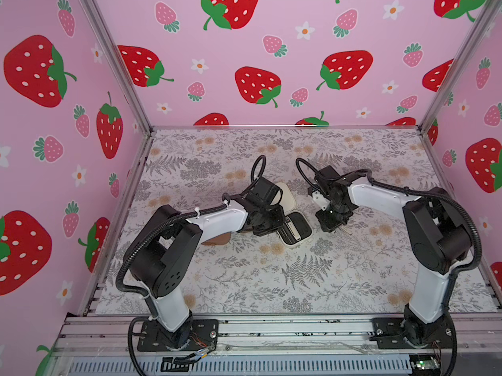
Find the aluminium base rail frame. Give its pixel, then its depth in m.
(102, 345), 0.737 m
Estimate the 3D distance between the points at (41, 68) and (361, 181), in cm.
82.0
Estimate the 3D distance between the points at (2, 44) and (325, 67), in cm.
89.5
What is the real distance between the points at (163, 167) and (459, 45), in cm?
114.0
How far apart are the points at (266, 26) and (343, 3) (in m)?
0.248
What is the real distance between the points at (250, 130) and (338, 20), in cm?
53.8
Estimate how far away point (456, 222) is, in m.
0.523
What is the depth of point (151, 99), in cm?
114.5
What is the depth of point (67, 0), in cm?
78.7
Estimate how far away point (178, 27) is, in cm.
94.0
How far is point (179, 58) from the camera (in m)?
1.022
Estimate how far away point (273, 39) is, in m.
0.974
